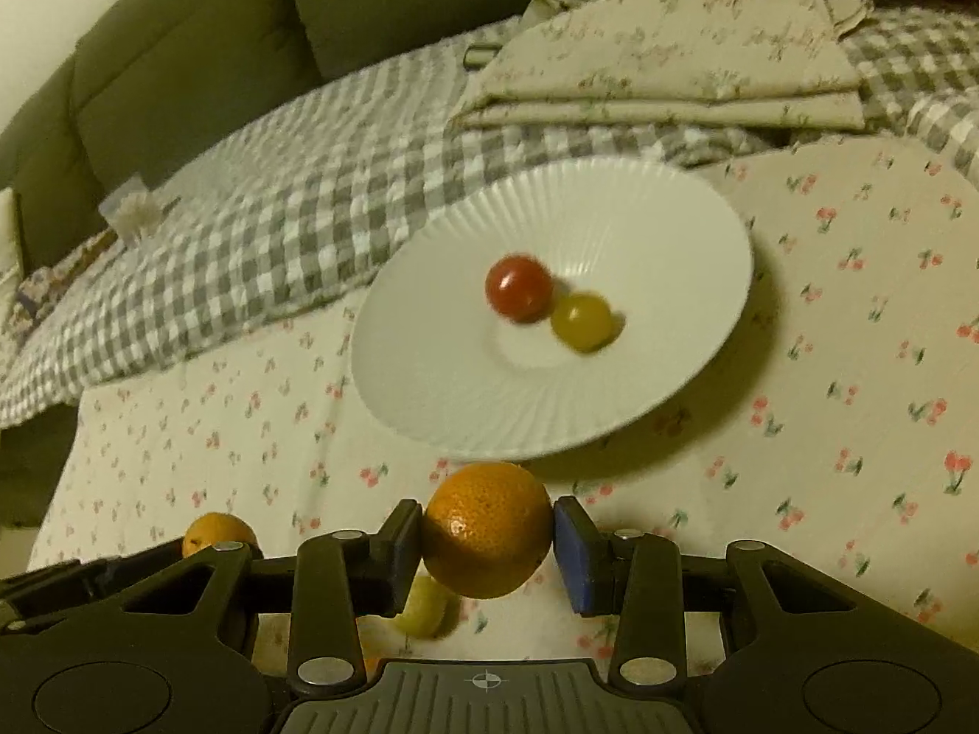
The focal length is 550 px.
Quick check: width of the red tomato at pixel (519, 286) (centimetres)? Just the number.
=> 3.7
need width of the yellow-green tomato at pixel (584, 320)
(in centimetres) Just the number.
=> 3.4
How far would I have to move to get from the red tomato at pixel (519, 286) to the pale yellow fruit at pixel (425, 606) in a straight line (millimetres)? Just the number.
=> 166
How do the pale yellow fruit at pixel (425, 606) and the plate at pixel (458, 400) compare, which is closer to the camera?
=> pale yellow fruit
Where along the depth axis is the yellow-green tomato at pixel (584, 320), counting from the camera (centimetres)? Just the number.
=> 25.9
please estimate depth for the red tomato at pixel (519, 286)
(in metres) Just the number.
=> 0.285
